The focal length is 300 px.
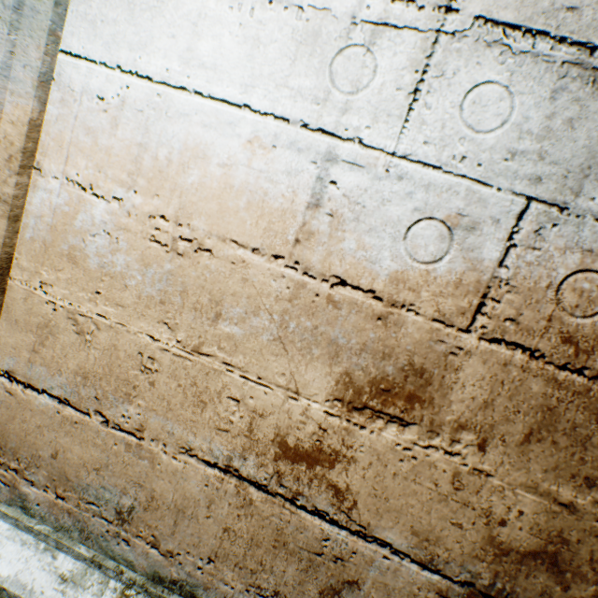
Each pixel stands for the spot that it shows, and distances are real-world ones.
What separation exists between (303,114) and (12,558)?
1601 millimetres

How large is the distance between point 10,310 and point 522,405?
149cm

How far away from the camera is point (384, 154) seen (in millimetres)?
734

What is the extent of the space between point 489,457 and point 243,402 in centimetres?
66

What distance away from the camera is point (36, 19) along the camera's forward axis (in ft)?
2.63

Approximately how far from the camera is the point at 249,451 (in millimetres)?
859

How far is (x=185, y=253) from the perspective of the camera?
2.74 ft

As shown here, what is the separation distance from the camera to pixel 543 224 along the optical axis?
27.4 inches

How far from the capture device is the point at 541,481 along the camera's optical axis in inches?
29.4

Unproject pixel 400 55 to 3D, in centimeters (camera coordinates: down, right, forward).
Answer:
(-58, 24, 71)

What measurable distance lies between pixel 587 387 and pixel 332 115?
90 centimetres

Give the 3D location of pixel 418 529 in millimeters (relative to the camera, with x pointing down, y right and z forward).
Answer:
(619, 320, 804)

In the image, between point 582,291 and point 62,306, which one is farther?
point 62,306

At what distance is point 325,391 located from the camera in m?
0.81

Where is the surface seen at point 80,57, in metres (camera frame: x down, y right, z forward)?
(-0.67, -0.61, 0.83)

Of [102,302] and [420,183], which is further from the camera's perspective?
[102,302]

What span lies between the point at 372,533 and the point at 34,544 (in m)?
1.09

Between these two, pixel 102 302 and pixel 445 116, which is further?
pixel 102 302

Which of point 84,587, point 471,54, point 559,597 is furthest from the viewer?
point 84,587

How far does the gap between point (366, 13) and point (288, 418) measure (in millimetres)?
1037

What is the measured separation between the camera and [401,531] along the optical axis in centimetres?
81

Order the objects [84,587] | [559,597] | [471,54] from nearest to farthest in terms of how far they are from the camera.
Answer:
[471,54]
[559,597]
[84,587]

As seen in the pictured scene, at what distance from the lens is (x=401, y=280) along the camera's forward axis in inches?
29.7
